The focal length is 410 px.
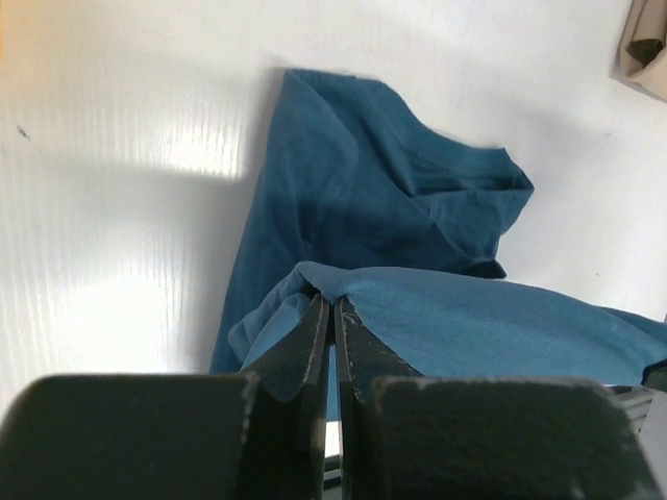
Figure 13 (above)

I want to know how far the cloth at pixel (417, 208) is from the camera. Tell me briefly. 339 mm or so.
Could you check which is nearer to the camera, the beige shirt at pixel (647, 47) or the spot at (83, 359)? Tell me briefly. the spot at (83, 359)
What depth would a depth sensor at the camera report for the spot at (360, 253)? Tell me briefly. About 335 mm.
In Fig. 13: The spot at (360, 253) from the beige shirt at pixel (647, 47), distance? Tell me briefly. Straight line: 364 mm.
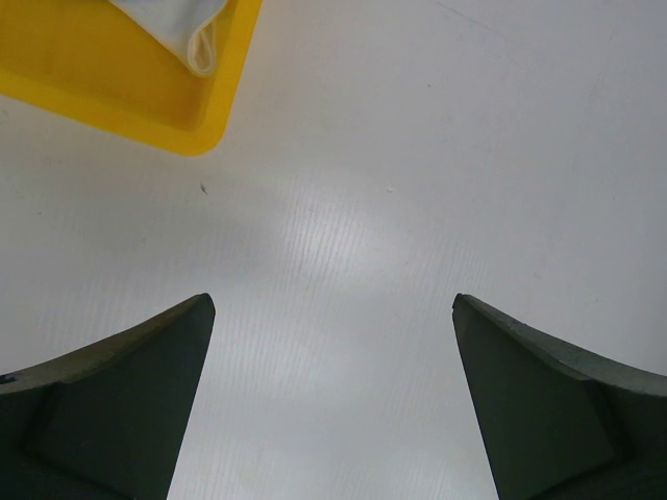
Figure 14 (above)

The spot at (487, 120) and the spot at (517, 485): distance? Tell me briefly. Just about 287 mm.
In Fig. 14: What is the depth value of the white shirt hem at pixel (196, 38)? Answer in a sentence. That's 215 mm.
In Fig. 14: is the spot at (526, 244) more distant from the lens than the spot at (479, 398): Yes
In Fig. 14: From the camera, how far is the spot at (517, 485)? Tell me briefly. Close to 97 mm.
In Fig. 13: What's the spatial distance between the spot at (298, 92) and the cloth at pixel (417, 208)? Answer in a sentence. I'd say 136 mm.
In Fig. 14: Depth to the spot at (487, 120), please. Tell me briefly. Somewhere near 316 mm.
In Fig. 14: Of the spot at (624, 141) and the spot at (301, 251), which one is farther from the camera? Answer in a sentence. I think the spot at (624, 141).
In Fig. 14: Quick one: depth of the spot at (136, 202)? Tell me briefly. Around 256 mm.
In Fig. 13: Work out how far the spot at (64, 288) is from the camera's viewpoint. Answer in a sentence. The spot at (64, 288) sits about 251 mm away.
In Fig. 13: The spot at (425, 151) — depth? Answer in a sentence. The depth is 333 mm.
